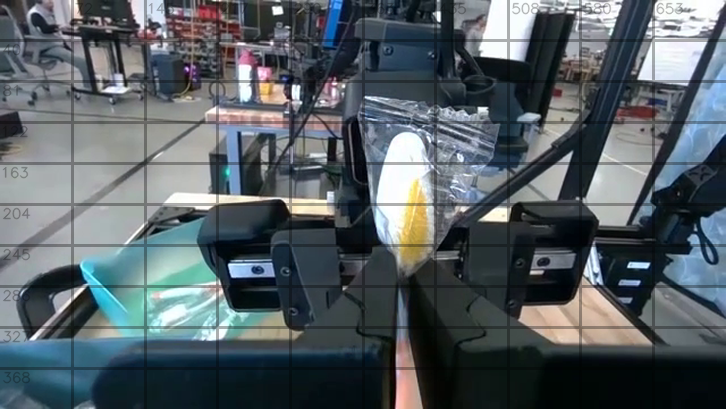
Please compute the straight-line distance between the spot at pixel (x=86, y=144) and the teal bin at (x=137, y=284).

approximately 391 cm

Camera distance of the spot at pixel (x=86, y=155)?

approximately 330 cm

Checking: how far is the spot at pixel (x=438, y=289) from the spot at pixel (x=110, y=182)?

approximately 342 cm

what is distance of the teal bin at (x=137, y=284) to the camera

approximately 49 cm

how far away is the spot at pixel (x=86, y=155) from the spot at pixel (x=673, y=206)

approximately 409 cm

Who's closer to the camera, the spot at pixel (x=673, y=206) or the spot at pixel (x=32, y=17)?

the spot at pixel (x=673, y=206)

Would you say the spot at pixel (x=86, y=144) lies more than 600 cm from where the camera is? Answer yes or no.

no

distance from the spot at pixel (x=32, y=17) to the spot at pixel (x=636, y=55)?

approximately 630 cm

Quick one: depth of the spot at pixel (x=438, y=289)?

approximately 8 cm

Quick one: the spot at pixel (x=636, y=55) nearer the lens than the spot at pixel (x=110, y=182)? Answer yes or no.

yes

